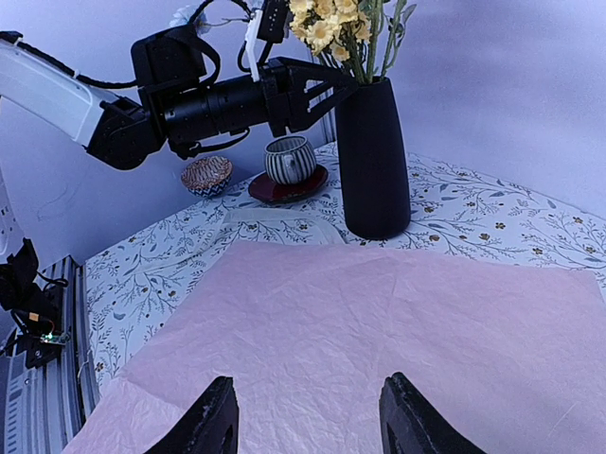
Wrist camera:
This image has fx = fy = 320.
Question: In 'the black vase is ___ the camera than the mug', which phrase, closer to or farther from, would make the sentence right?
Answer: closer to

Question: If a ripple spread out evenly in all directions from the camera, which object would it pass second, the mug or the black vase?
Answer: the mug

